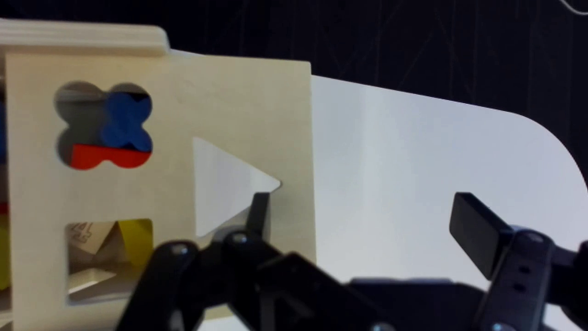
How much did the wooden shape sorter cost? I can't tell its price from the photo.
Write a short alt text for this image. Black gripper fingers near a wooden shape-sorting toy on a white surface.
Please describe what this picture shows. A pale wooden shape-sorter box with cut-out holes and colored blocks inside sits by a white surface, with black gripper fingers in front and a dark background behind.
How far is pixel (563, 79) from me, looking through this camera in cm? Approximately 144 centimeters
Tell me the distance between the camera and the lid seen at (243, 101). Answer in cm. Approximately 16 centimeters
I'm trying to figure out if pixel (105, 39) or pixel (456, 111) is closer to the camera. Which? Pixel (105, 39)
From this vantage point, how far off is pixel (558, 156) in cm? Approximately 40 centimeters
